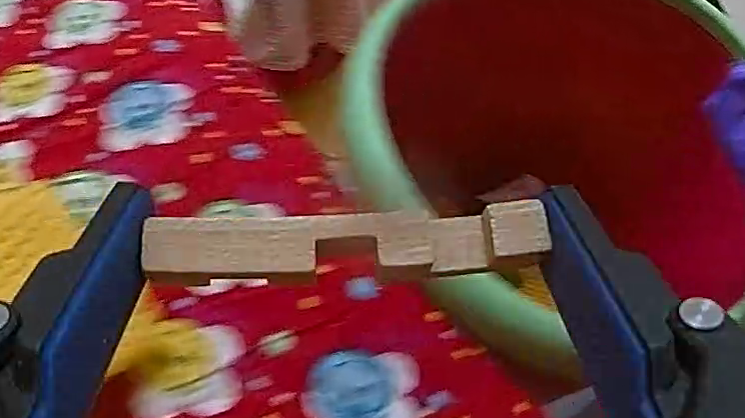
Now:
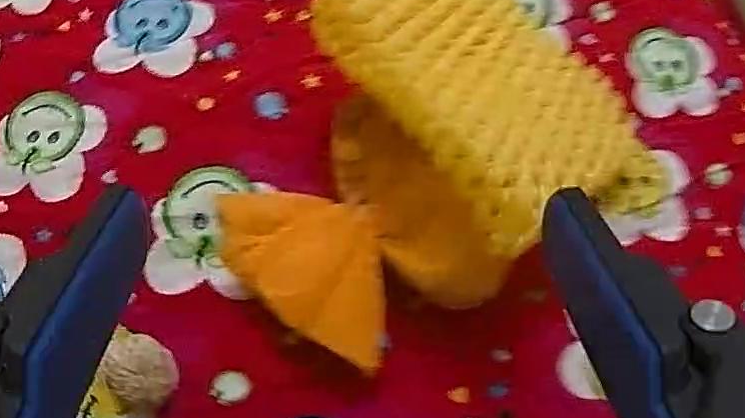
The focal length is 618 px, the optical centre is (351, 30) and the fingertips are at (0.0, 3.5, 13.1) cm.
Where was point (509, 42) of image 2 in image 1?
[39, 250]
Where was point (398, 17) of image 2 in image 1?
out of view
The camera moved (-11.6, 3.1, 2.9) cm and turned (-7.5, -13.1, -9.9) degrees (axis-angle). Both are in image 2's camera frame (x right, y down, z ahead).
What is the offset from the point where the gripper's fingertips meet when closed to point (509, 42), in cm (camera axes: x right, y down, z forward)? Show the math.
Same point in image 1: (39, 250)
Lens distortion: too large to triangulate
Depth by eye ≈ 16.6 cm
Right of the camera = (x - centre x) × depth / focal length = (509 - 351) × 16.6 / 618 = 4.2 cm
Down from the camera = (y - centre y) × depth / focal length = (42 - 30) × 16.6 / 618 = 0.3 cm
Offset = (right, down, depth) - fingertips = (4.2, 0.3, 16.6) - (0.0, 3.5, 13.1) = (4.2, -3.2, 3.5) cm
Would the fingertips close on that exact spot? no
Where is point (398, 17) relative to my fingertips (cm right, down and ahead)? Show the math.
Same point in image 1: out of view, so can't triangulate
Depth by eye ≈ 15.7 cm
Right of the camera = (x - centre x) × depth / focal length = (398 - 351) × 15.7 / 618 = 1.2 cm
Down from the camera = (y - centre y) × depth / focal length = (17 - 30) × 15.7 / 618 = -0.3 cm
Offset = (right, down, depth) - fingertips = (1.2, -0.3, 15.7) - (0.0, 3.5, 13.1) = (1.2, -3.8, 2.6) cm
Would the fingertips close on that exact spot? no
